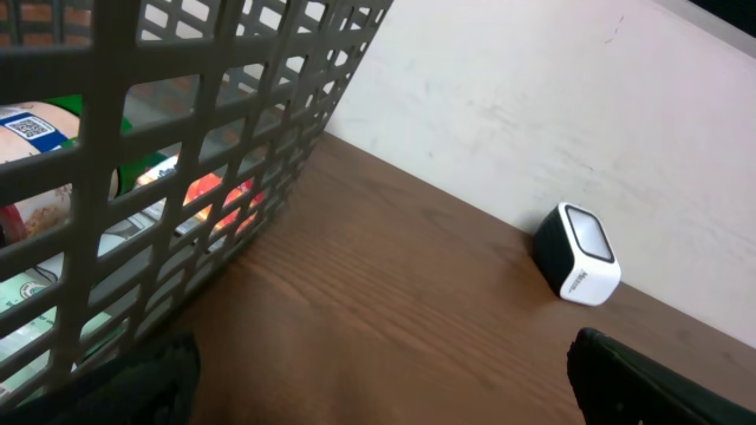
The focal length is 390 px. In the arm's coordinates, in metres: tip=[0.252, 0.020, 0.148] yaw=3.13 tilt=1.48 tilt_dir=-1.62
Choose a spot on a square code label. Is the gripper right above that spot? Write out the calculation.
Square code label: at (24, 124)
Going straight down, the gripper lands: below the image
Offset right in the image ~ -0.166 m
Offset up in the image ~ 0.119 m
Image right, in the arm's axes = (cos(yaw), sin(yaw)) = (cos(3.13), sin(3.13)) = (-1.000, 0.012)
Image up, in the arm's axes = (-sin(yaw), cos(yaw)) = (-0.012, -1.000)
Move = offset right * image right + offset up * image up = -0.166 * (-1.000, 0.012) + 0.119 * (-0.012, -1.000) = (0.165, -0.121) m
Goal = tip + move = (0.252, 0.020) + (0.165, -0.121) = (0.417, -0.101) m
Length of the move = sqrt(0.165**2 + (-0.121)**2) = 0.205 m
Lined up (within 0.02 m)? 0.205 >= 0.02, so no
